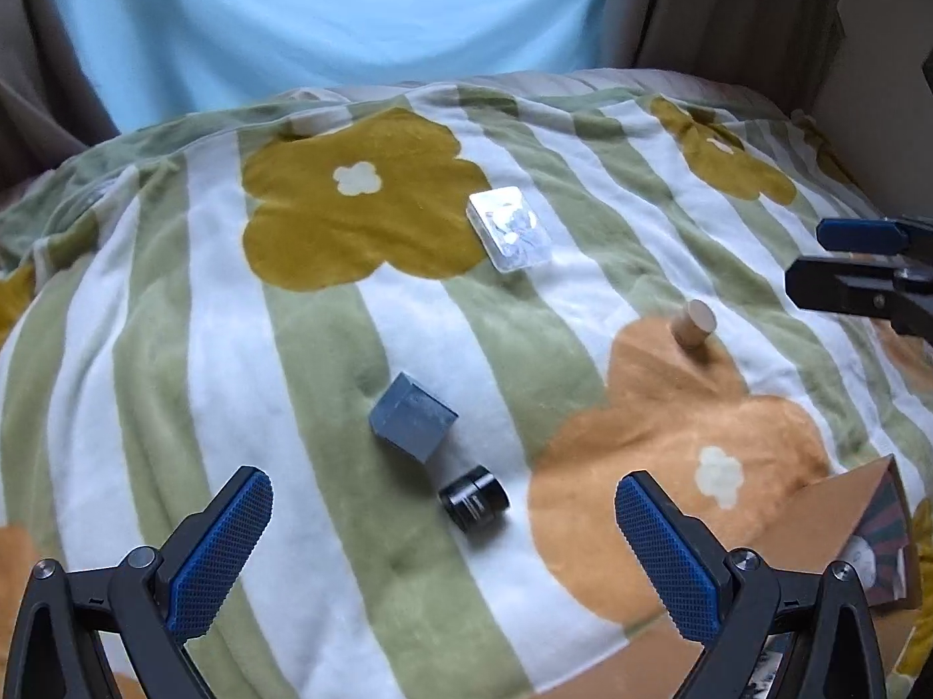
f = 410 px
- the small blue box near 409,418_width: 4.8 centimetres.
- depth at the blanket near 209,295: 30.1 centimetres.
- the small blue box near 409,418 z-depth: 25.4 centimetres.
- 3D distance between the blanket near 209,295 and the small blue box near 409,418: 20.3 centimetres.
